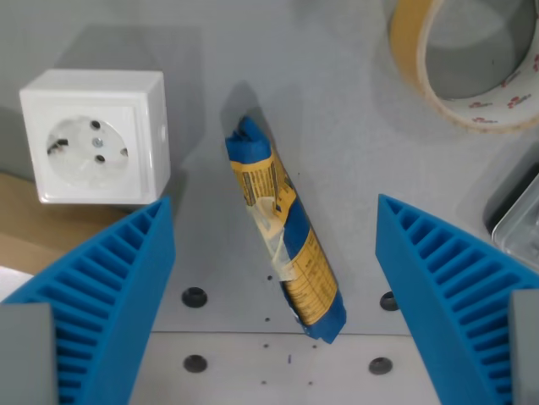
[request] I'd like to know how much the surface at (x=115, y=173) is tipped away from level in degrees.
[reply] 56°.
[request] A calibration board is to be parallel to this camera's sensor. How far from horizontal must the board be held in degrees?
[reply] 26°.
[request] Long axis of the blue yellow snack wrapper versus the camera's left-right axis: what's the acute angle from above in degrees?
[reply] 67°.
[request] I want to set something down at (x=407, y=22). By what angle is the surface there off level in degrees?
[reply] 90°.
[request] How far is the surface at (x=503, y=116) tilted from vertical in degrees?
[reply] 3°.
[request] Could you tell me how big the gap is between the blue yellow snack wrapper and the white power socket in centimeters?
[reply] 3.3 cm.
